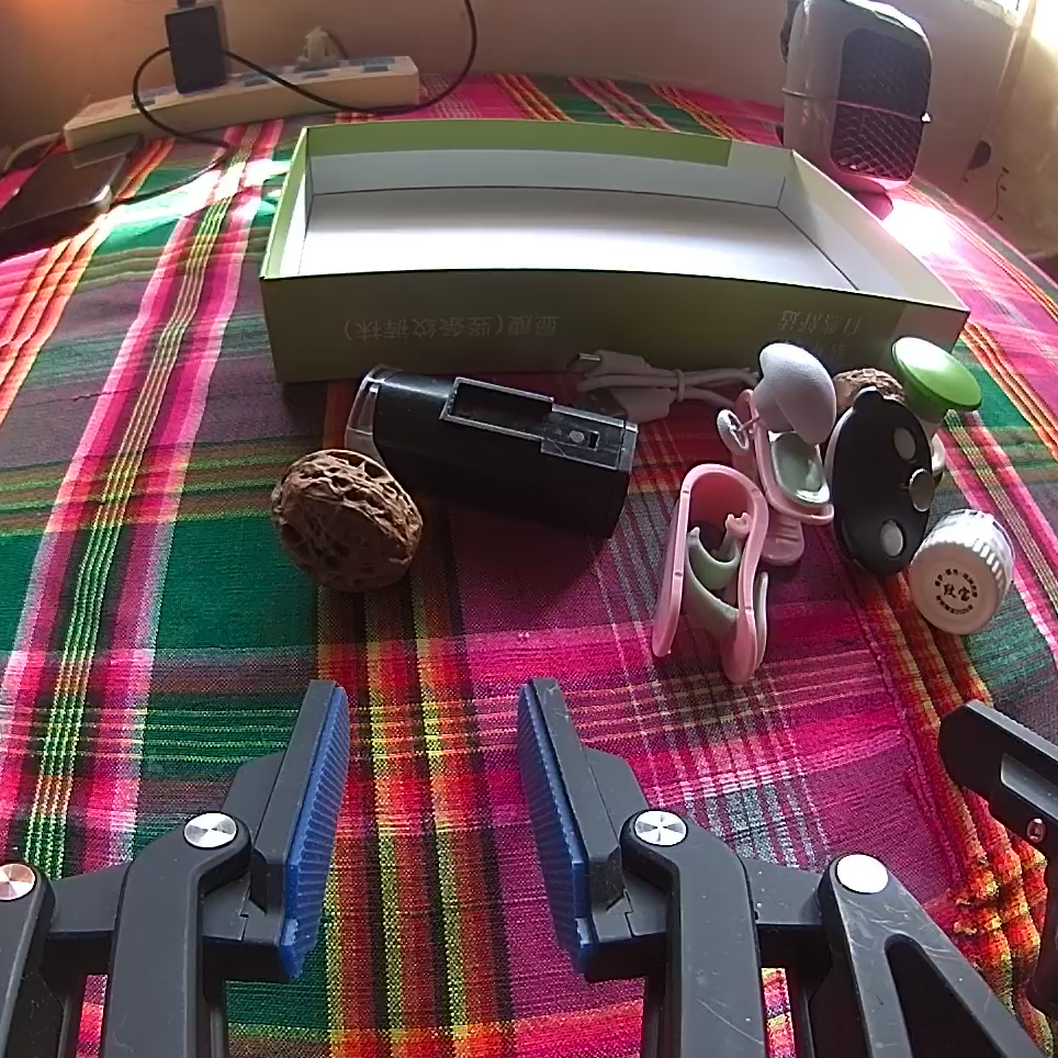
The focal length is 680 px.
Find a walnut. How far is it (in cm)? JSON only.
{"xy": [348, 524], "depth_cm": 12.9}
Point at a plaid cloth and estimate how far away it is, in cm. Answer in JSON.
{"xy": [0, 608], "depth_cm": 14.4}
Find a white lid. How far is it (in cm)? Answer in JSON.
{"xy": [964, 569], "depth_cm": 12.3}
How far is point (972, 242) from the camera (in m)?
0.321
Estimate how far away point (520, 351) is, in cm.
18.7
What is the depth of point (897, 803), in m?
0.110
